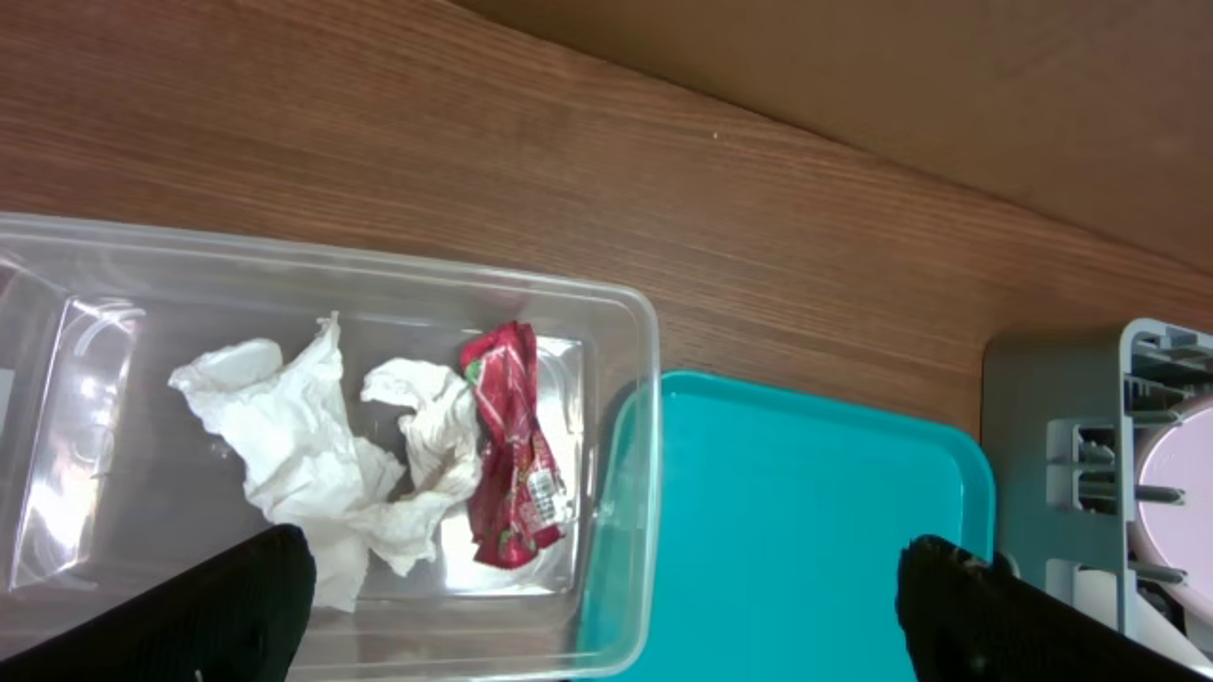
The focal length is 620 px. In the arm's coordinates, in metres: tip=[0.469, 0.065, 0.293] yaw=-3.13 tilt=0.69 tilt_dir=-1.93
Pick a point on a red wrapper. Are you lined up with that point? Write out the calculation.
Red wrapper: pixel (516, 501)
Where the gripper would land if it went straight down: (474, 481)
Error right in the image ≈ 0.023 m
Error up in the image ≈ -0.011 m
Image right, in the arm's axes = (cos(yaw), sin(yaw)) = (cos(-3.13), sin(-3.13)) = (-1.000, -0.012)
Image up, in the arm's axes = (-sin(yaw), cos(yaw)) = (0.012, -1.000)
Move = error right × image right + error up × image up = 0.023 × (-1.000, -0.012) + (-0.011) × (0.012, -1.000) = (-0.023, 0.011) m
Goal = tip + move = (0.469, 0.065) + (-0.023, 0.011) = (0.446, 0.076) m
Distance to move = √((-0.023)² + 0.011²) = 0.025 m
Lined up (within 0.02 m)? 0.025 ≥ 0.02, so no
